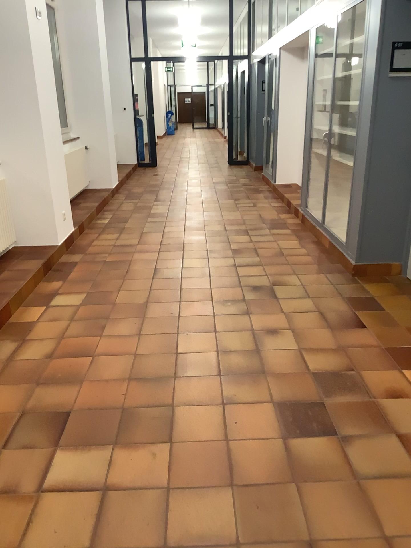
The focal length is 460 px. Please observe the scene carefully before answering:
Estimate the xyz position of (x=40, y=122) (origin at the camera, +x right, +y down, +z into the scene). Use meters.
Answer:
(-1.49, -1.33, 4.14)

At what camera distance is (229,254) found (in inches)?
173

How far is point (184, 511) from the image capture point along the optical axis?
1666 mm

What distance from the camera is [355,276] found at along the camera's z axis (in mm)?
3791

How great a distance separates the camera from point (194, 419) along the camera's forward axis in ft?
7.07

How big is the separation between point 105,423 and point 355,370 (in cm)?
136

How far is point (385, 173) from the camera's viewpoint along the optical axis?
3574mm

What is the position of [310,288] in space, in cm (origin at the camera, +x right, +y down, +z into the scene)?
(83, 16, 357)

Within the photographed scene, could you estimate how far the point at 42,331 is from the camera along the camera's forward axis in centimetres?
301

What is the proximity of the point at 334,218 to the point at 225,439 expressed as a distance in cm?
296

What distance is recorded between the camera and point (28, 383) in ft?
8.08

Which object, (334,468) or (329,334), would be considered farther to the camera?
(329,334)

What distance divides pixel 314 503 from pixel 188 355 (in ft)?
3.91

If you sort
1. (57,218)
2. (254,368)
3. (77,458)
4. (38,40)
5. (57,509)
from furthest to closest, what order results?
(57,218) > (38,40) > (254,368) > (77,458) > (57,509)

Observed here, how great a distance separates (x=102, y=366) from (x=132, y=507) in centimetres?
103

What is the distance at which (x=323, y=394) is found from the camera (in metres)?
2.31

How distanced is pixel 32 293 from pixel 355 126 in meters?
2.93

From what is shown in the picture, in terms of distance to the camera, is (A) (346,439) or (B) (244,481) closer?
(B) (244,481)

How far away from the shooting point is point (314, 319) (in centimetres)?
310

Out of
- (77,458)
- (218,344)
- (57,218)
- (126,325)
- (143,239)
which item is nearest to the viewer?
(77,458)

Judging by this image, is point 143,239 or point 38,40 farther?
point 143,239

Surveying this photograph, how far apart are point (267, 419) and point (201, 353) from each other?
0.70 m

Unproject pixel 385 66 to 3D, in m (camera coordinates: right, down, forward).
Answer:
(1.33, -1.48, 3.35)
